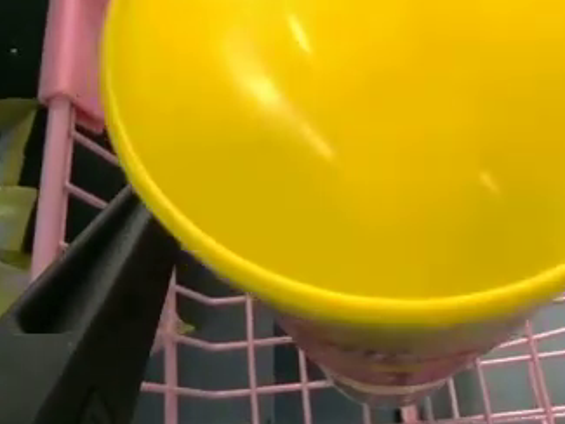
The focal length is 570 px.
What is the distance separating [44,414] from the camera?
0.241 feet

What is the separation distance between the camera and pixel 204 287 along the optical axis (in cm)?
40.3

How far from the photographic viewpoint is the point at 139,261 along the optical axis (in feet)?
0.33

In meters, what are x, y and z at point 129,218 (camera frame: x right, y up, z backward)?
(-0.026, -0.001, -0.103)

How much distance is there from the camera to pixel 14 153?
505 millimetres

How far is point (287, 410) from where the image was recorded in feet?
1.37

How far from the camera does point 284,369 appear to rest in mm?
405

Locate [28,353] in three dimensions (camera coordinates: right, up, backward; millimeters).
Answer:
(-32, -18, -81)

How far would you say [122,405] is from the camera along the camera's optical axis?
3.76 inches

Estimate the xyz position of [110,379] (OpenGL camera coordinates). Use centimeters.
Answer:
(-2.5, -2.5, -9.1)

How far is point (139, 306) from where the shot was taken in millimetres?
101

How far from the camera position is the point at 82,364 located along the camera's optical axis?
0.08 metres
